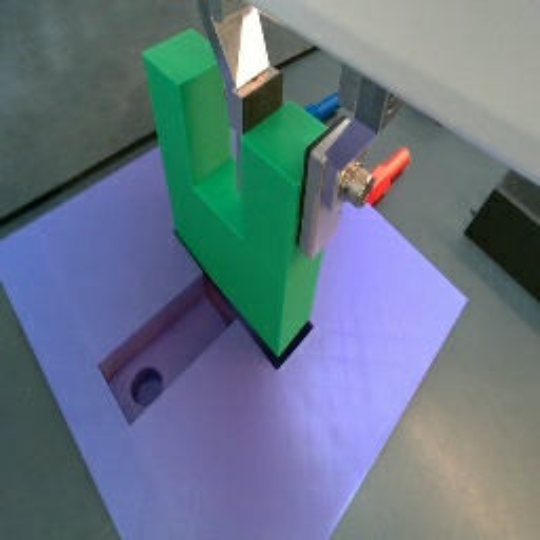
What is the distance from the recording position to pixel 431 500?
22.4 cm

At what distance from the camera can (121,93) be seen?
1.066ft

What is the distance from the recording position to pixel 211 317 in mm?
231

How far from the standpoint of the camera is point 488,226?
32.0 cm

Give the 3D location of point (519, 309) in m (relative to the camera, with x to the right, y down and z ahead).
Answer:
(0.240, 0.026, 0.306)

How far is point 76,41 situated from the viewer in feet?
0.984

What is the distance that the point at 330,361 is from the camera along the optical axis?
0.202m

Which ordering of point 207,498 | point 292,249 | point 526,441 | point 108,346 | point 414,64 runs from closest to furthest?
point 414,64 < point 292,249 < point 207,498 < point 108,346 < point 526,441

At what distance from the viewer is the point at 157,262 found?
8.69 inches

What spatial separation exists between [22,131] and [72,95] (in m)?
0.049

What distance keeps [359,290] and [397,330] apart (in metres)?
0.031

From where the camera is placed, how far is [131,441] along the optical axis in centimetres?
17.0

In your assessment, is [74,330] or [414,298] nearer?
[74,330]

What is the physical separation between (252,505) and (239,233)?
4.02 inches

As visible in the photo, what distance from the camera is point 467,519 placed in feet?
0.726

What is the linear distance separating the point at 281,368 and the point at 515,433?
198mm

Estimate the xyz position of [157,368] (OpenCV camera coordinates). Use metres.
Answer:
(-0.068, 0.046, 0.210)

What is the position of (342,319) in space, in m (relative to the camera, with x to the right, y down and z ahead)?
(0.052, 0.023, 0.216)

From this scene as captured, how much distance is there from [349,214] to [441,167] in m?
0.200

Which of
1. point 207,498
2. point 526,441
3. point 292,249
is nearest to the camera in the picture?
point 292,249

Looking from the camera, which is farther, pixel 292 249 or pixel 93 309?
pixel 93 309

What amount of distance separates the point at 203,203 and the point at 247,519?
0.405 feet

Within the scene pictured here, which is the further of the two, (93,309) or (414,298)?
(414,298)
